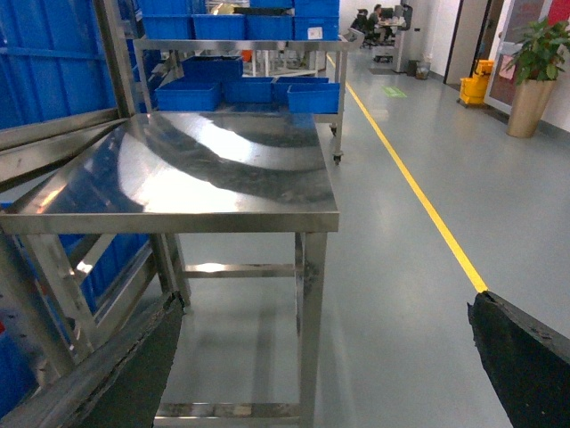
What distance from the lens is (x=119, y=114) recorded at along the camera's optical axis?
1067 mm

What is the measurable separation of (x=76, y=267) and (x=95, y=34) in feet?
2.32

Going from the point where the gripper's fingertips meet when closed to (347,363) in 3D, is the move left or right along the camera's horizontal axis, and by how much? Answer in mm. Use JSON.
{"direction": "right", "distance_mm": 190}

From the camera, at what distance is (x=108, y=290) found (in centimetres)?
116.2

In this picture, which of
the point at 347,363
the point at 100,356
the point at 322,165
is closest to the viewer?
the point at 100,356

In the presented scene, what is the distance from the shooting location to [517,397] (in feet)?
0.27

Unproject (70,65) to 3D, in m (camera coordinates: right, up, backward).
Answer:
(-0.562, 0.398, -0.907)

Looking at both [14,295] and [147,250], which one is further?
[147,250]

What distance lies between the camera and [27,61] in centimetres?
76.5

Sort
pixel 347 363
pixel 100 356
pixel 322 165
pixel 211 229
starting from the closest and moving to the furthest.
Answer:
1. pixel 100 356
2. pixel 211 229
3. pixel 322 165
4. pixel 347 363

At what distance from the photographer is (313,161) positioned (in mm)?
759

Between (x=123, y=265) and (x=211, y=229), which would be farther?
(x=123, y=265)

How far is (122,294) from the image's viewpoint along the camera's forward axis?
112.7cm

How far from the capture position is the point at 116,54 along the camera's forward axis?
0.99 metres

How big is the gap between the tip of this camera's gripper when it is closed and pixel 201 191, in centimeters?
56.5

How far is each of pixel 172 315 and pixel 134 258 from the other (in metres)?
1.39

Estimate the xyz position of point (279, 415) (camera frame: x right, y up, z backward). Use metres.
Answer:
(-0.030, -0.490, -0.897)

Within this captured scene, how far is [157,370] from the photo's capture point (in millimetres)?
85

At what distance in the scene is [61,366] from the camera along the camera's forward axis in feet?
2.42

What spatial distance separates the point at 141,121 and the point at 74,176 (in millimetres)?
389

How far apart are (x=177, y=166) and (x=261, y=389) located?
0.80 m

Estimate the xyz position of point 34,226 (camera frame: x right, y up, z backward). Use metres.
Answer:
(-0.411, -0.007, -0.569)

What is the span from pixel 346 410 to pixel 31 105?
1.17m

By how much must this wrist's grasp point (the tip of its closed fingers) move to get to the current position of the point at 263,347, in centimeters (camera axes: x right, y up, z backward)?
(-11.1, -43.9, -120.8)

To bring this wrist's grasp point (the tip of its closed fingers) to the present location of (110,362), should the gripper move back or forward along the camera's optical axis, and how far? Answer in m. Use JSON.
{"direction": "back", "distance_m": 0.031}

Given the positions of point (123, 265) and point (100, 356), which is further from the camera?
point (123, 265)

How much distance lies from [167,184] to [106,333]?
0.62 m
